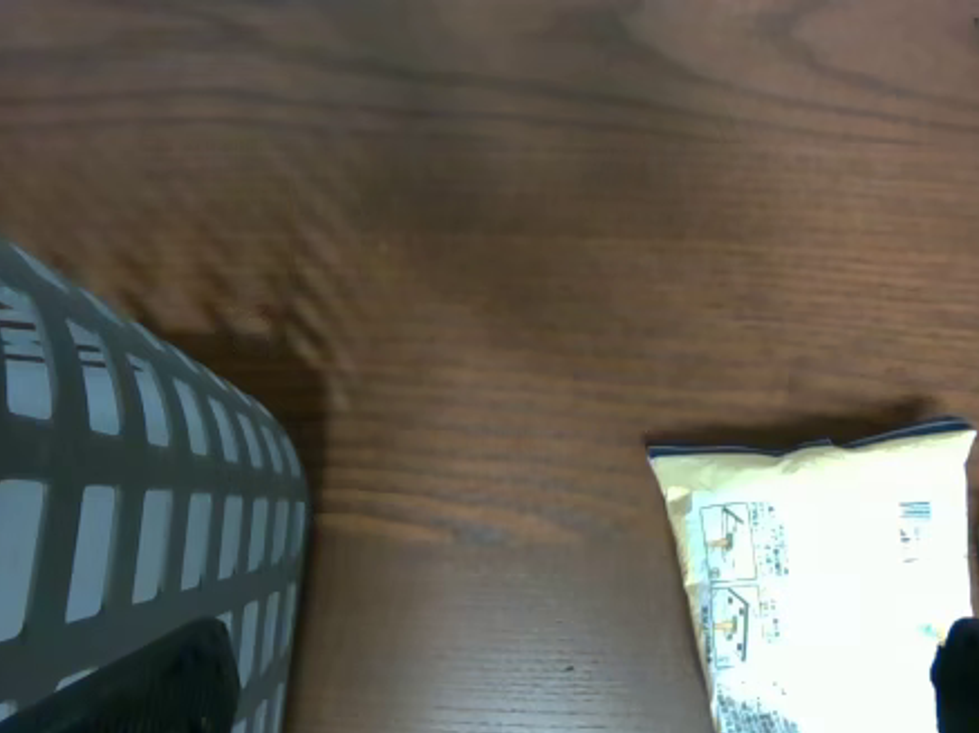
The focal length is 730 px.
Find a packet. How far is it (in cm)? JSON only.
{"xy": [821, 527], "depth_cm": 28.7}
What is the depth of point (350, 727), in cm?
31.4
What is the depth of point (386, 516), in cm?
32.7
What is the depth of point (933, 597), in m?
0.289
